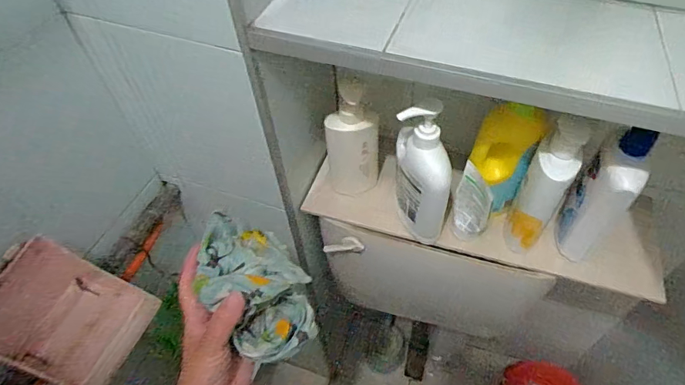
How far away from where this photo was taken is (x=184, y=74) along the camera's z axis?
2.586 feet

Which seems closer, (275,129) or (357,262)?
(275,129)

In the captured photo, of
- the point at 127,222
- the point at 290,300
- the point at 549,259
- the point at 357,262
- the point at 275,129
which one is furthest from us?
the point at 357,262

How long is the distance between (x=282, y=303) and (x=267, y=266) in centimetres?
3.8

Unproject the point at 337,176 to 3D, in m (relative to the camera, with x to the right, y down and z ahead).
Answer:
(-0.004, -0.028, 0.739)

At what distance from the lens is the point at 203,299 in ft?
1.270

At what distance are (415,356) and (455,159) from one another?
1000mm

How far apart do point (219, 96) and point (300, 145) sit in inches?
11.59

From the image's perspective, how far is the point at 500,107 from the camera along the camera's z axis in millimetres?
585

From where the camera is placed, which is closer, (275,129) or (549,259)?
(275,129)

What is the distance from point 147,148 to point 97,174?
0.094 metres

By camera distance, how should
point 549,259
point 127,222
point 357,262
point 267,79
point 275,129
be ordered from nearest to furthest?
1. point 267,79
2. point 275,129
3. point 549,259
4. point 127,222
5. point 357,262

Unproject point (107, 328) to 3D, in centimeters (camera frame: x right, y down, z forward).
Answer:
(-30.7, 18.0, 63.7)

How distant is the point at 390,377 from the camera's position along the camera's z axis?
56.61 inches

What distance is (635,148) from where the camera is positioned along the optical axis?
0.498m

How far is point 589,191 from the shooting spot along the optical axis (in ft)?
1.841

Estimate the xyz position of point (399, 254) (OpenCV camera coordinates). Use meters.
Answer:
(0.174, 0.183, 1.274)

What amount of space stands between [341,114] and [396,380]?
3.636ft

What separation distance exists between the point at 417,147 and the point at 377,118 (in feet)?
0.317

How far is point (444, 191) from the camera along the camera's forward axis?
0.599 metres

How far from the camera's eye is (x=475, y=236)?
0.694m

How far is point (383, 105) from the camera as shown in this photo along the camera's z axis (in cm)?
62.9

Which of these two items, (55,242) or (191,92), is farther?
(191,92)
